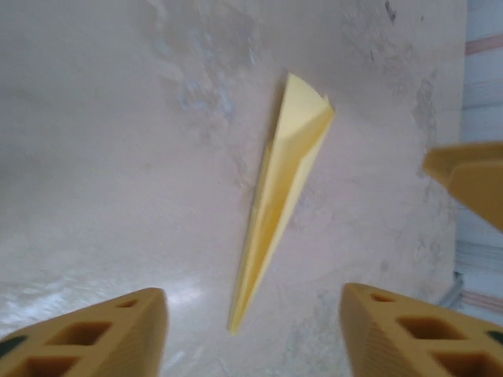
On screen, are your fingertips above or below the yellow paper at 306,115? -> below
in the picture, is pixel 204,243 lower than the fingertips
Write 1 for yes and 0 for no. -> 0
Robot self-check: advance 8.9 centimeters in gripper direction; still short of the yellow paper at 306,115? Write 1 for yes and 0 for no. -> 1
